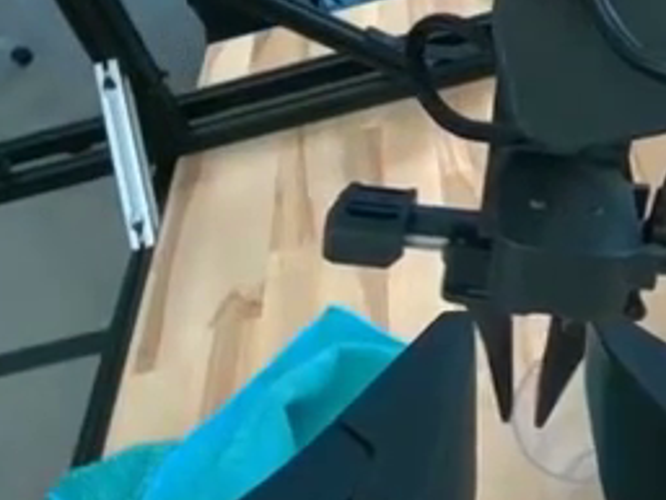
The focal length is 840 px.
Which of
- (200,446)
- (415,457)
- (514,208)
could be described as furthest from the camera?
(200,446)

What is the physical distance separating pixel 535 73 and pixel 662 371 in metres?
0.163

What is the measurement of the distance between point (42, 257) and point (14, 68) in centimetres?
116.8

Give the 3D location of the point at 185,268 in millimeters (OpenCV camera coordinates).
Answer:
(-107, 12, 661)

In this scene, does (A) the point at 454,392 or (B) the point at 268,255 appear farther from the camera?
(B) the point at 268,255

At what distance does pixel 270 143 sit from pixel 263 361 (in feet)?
0.796

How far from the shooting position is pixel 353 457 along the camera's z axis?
0.228 feet

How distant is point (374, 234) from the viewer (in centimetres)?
33.5

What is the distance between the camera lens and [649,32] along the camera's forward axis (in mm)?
223

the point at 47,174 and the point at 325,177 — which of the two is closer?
the point at 325,177

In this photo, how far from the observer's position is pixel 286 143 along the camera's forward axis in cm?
73.7

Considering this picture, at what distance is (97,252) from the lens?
7.253ft

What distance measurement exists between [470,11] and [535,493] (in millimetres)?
490

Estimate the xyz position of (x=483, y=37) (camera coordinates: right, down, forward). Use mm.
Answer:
(130, -183, 708)

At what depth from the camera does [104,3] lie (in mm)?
680

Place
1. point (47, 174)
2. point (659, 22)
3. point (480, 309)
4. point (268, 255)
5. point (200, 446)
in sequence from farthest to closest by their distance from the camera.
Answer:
point (47, 174)
point (268, 255)
point (200, 446)
point (480, 309)
point (659, 22)

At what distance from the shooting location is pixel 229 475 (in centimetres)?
46.8

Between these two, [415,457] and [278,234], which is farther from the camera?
[278,234]

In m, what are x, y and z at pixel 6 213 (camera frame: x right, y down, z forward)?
(-0.878, -0.105, 2.487)

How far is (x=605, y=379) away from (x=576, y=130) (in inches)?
6.12

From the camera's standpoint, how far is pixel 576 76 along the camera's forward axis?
23.1 cm

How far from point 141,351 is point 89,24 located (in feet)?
0.861

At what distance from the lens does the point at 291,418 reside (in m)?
0.487
